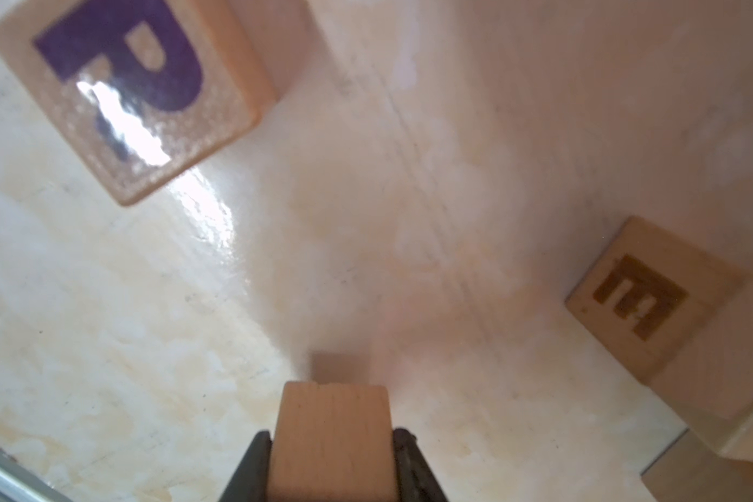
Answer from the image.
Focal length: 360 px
Query: Estimate the straight-line distance from the gripper tips to the plain block @ x=709, y=335.
Result: 8.9 centimeters.
